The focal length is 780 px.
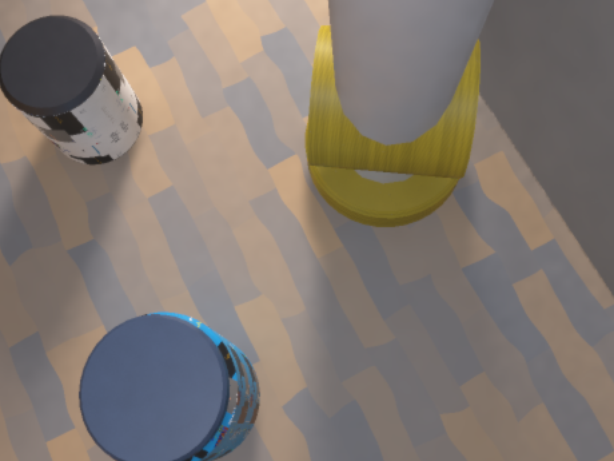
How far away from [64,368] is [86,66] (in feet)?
0.728

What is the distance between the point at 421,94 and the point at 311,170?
0.204m

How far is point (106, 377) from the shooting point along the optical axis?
42.9 centimetres

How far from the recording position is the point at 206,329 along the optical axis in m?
0.451

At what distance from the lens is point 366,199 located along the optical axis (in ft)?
1.829

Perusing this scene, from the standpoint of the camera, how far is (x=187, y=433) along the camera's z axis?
42.0 centimetres

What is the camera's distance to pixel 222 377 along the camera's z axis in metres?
0.426

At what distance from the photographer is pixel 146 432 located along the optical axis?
42.1 cm

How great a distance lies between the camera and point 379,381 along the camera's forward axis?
562mm

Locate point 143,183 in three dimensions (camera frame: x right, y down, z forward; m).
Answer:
(-0.128, -0.037, 0.605)

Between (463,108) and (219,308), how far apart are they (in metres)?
0.236

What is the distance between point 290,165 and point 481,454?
0.250m

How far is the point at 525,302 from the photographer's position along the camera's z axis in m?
0.570

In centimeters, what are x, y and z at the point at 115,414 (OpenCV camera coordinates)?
(-10.4, 10.0, 42.4)
